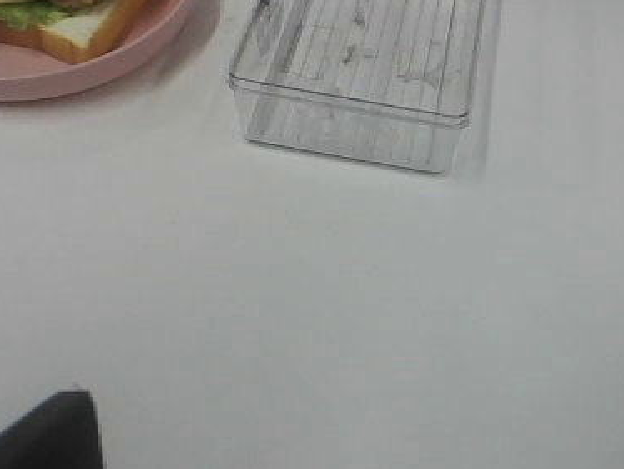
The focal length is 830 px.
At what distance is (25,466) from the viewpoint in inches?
3.84

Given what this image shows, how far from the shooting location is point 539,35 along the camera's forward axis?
549mm

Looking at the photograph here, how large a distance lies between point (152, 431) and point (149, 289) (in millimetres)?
75

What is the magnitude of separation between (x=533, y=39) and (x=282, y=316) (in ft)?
0.89

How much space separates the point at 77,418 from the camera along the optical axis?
11.1 cm

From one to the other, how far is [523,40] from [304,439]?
1.033 ft

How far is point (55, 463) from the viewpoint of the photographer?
0.10 m

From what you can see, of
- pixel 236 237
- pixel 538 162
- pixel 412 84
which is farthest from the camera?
pixel 412 84

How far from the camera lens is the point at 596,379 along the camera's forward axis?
39.0 cm

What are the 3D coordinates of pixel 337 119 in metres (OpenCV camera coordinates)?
(0.014, -0.064, 0.460)

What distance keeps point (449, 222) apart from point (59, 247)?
8.00 inches

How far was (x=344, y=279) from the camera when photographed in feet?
1.39

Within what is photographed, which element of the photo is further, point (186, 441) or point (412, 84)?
point (412, 84)

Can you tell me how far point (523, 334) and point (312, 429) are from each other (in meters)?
0.11

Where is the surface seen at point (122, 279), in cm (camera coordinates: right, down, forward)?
(-9.3, 2.2, 42.2)

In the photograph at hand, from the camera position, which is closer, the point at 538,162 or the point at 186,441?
the point at 186,441

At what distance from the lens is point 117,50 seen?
1.585 feet

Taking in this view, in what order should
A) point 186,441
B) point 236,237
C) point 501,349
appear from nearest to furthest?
point 186,441 < point 501,349 < point 236,237

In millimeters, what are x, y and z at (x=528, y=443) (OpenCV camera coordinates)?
(97, 93, 370)

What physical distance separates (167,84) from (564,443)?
12.07 inches

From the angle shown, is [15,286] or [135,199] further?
[135,199]

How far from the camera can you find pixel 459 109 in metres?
0.50

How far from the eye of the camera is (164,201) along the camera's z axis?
45.4 cm
